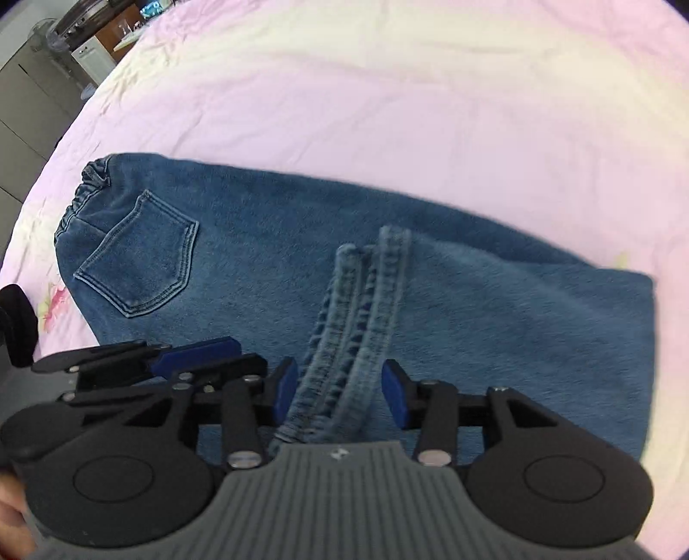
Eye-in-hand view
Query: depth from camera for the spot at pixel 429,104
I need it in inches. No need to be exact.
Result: Maybe 12in.
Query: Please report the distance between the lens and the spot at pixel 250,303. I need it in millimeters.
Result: Roughly 270mm.
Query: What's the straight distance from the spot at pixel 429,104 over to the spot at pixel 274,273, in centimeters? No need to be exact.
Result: roughly 25cm
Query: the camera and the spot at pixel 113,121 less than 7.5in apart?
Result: No
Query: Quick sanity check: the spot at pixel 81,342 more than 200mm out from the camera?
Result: Yes
